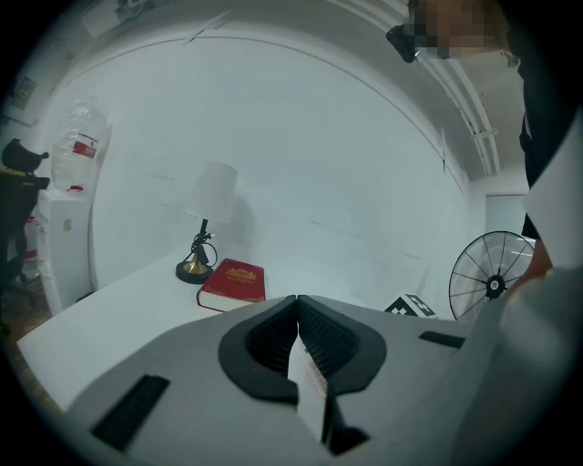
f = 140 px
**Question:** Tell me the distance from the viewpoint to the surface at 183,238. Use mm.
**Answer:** roughly 490 millimetres

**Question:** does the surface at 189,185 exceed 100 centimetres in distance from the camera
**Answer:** no

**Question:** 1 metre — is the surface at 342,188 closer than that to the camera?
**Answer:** yes

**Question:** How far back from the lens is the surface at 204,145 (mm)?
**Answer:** roughly 477 millimetres

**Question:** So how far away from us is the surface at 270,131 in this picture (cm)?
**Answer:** roughly 53.7 centimetres

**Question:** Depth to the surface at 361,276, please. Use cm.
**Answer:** roughly 70.7 centimetres

